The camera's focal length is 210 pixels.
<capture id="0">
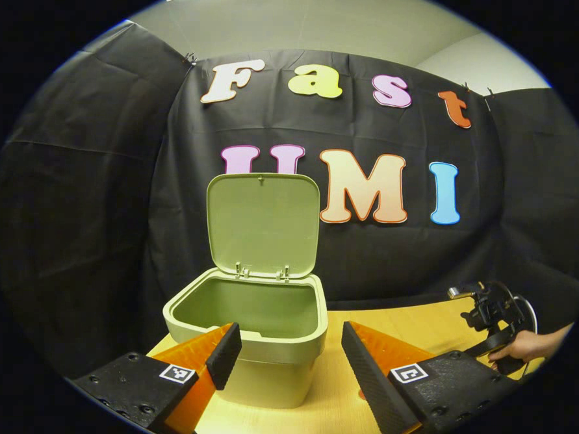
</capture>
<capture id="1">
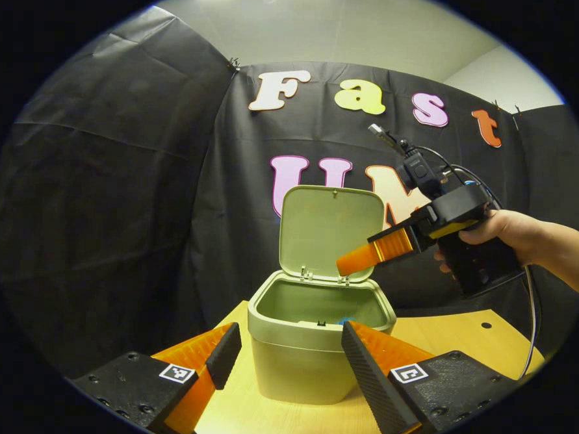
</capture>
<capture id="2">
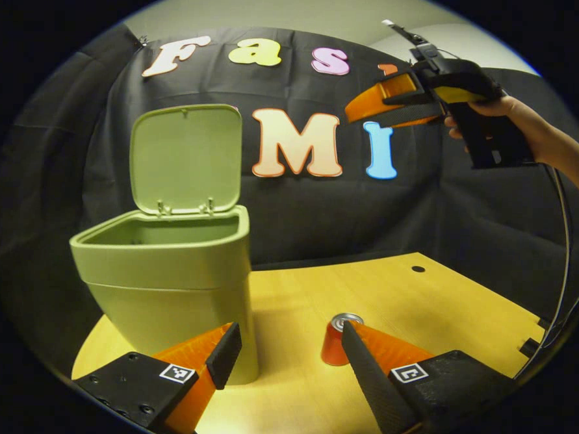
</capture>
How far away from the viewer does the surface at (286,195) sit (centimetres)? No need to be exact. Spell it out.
seventy-two centimetres
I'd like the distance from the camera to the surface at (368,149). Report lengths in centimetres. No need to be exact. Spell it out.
seventy-four centimetres
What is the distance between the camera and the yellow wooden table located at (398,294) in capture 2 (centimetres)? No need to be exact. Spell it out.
forty-seven centimetres
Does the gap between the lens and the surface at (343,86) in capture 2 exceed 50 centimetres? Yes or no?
yes
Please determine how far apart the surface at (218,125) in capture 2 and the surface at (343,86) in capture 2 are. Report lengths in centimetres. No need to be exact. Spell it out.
seventy centimetres
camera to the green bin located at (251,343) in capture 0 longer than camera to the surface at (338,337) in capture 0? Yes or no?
no
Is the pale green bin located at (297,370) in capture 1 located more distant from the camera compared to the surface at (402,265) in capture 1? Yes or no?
no
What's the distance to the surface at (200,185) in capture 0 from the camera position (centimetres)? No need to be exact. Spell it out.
seventy-three centimetres
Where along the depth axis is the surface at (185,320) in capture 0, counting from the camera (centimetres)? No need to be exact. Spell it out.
twenty-two centimetres
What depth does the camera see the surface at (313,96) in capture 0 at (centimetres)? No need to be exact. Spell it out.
sixty-six centimetres
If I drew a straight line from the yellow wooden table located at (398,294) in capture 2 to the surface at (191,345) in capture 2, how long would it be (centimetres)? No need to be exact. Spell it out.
fifty-four centimetres
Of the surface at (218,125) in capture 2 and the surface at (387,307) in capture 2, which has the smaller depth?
the surface at (218,125) in capture 2
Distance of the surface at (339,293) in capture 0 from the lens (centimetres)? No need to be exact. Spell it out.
seventy-six centimetres
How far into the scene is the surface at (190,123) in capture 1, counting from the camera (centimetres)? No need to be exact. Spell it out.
sixty-six centimetres
